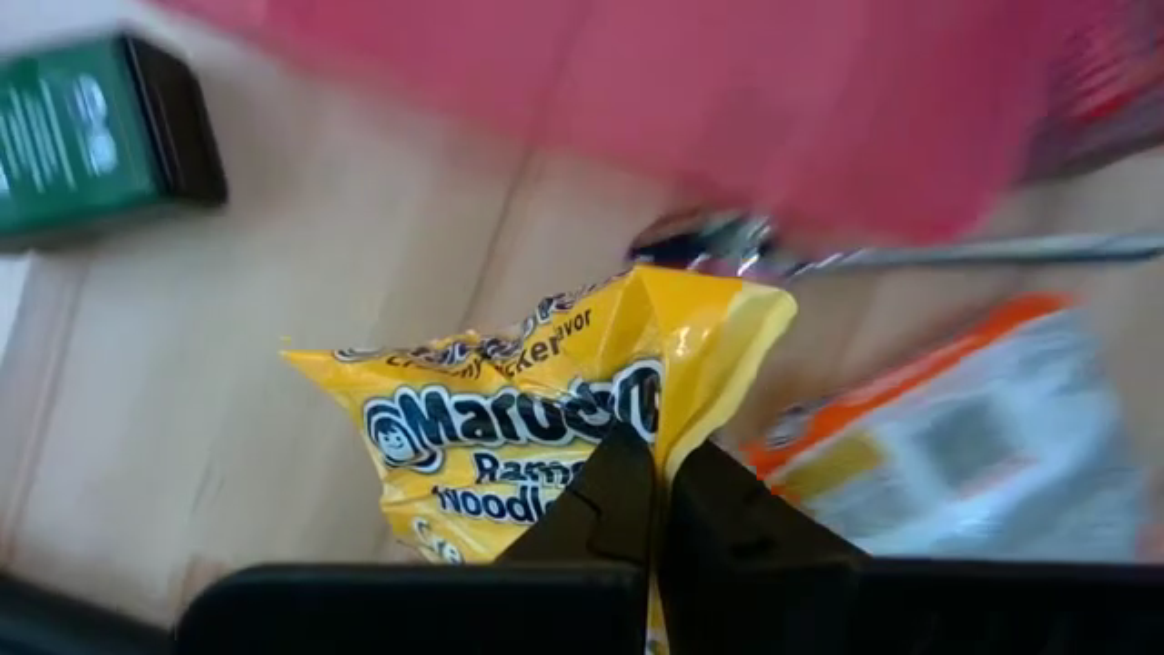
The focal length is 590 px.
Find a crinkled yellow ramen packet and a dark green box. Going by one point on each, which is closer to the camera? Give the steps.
Crinkled yellow ramen packet: pixel (528, 428), depth ~ 11.2 cm
Dark green box: pixel (100, 119), depth ~ 19.0 cm
Comparison: 11.2 < 19.0
Answer: crinkled yellow ramen packet
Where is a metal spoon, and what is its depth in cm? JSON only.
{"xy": [873, 253], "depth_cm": 22.1}
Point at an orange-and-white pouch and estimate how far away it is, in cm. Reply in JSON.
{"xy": [955, 428], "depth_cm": 18.9}
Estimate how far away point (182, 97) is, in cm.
20.7
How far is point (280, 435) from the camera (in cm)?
23.0
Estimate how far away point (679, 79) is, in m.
0.216
